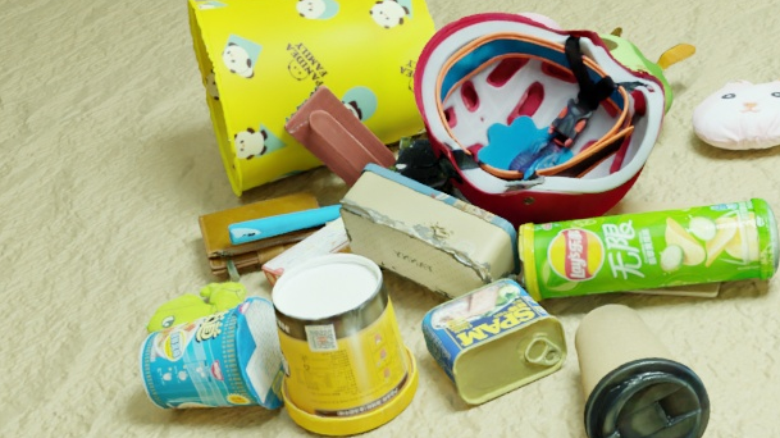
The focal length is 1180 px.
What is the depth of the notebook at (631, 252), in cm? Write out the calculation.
Edges: (519, 262), (742, 242)
True span across the view ≈ 21.4 cm
Span in pixels = √((742 − 519)² + (262 − 242)²) = 224 px
Depth = focal length × true span / span in pixels = 1180 × 21.4 / 224 = 112.7 cm
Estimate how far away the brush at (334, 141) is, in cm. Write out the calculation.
Edges: (311, 93), (390, 167)
True span across the view ≈ 11.6 cm
Span in pixels = √((390 − 311)² + (167 − 93)²) = 108 px
Depth = focal length × true span / span in pixels = 1180 × 11.6 / 108 = 126.7 cm
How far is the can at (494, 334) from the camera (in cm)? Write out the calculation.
Edges: (441, 368), (557, 318)
True span across the view ≈ 10.8 cm
Span in pixels = √((557 − 441)² + (368 − 318)²) = 126 px
Depth = focal length × true span / span in pixels = 1180 × 10.8 / 126 = 101.1 cm
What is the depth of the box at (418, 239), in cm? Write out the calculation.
Edges: (344, 195), (512, 273)
True span across the view ≈ 17.2 cm
Span in pixels = √((512 − 344)² + (273 − 195)²) = 185 px
Depth = focal length × true span / span in pixels = 1180 × 17.2 / 185 = 109.7 cm
